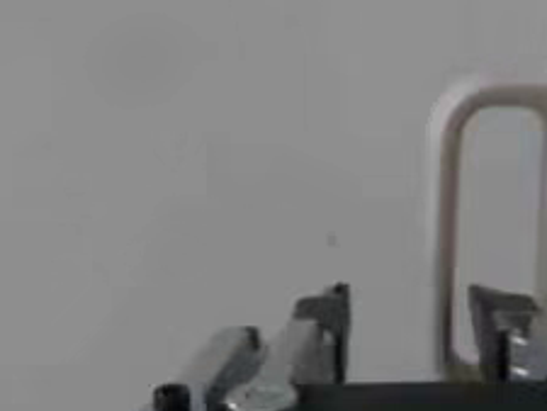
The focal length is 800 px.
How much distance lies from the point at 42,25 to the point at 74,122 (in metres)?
0.066

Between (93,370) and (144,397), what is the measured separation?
3.9cm

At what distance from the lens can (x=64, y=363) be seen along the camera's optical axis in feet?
1.891

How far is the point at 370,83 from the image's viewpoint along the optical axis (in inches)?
20.18

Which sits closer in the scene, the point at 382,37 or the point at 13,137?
the point at 382,37

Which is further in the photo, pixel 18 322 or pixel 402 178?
pixel 18 322

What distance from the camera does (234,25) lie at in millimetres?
516

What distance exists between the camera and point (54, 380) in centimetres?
58.0

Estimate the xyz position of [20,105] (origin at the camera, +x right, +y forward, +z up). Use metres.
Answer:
(-0.165, 0.546, 0.067)

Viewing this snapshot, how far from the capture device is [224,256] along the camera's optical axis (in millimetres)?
546

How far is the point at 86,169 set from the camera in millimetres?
547

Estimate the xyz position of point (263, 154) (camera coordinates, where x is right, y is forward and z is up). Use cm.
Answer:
(-0.5, 53.0, 3.4)

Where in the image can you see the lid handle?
(521, 212)

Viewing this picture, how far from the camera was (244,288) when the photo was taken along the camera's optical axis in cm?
54.9

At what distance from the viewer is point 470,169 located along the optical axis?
514 millimetres

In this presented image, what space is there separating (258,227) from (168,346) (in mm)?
103

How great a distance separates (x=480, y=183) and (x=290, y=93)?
138 mm

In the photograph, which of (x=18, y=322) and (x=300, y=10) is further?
(x=18, y=322)
